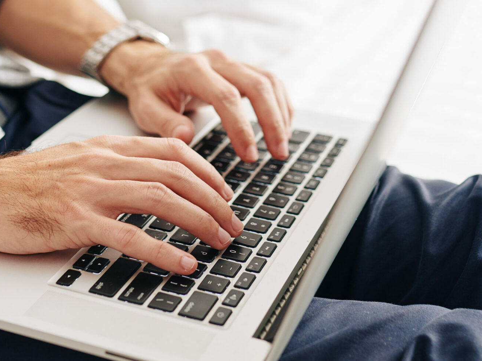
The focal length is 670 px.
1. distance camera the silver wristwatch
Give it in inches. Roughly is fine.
23 inches.
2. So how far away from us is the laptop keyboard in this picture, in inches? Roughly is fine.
15 inches.
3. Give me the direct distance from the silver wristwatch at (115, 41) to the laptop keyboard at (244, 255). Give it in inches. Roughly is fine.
11 inches.
